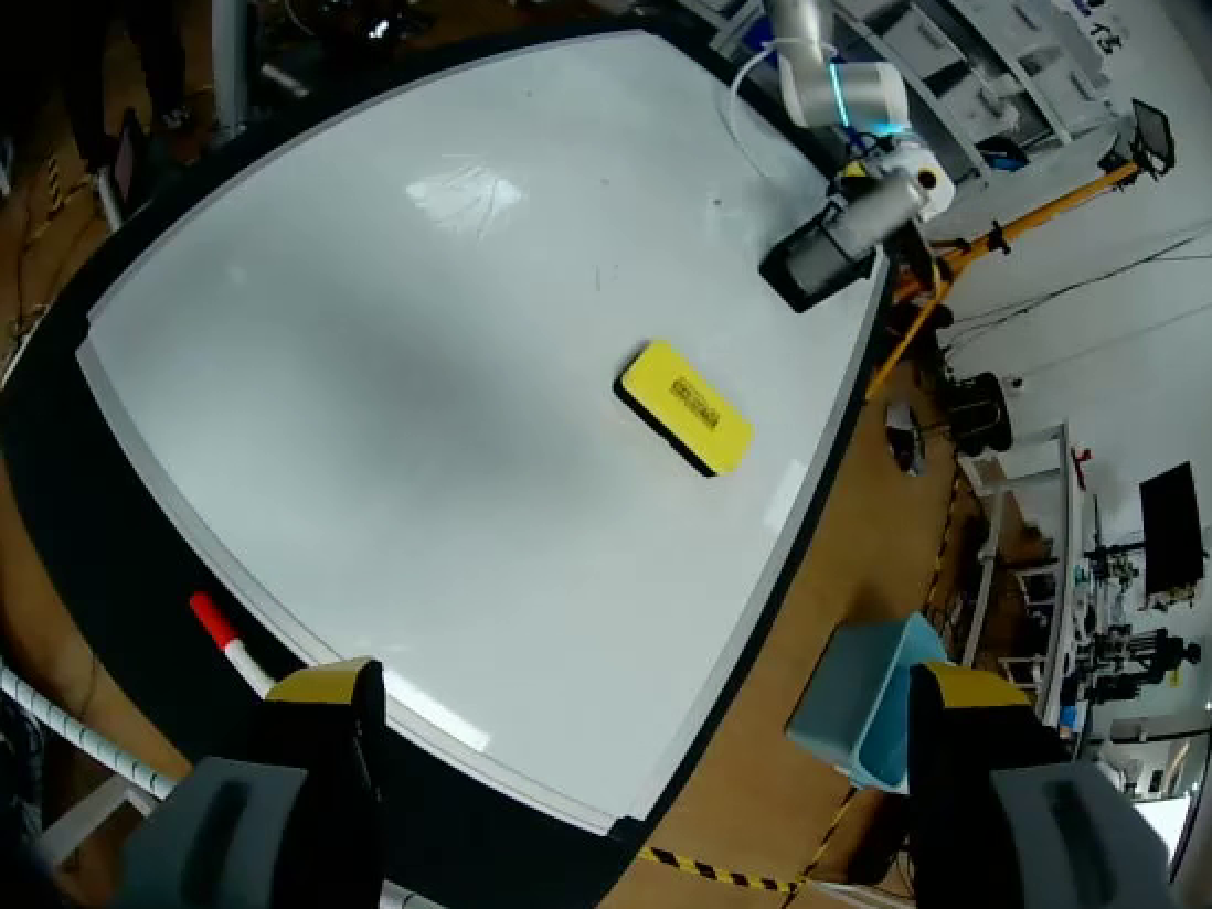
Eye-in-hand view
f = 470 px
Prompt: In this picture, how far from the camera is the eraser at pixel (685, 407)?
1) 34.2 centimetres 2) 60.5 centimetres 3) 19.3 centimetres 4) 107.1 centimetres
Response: 1) 34.2 centimetres

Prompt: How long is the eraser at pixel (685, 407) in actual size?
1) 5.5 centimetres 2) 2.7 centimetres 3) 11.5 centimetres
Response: 3) 11.5 centimetres

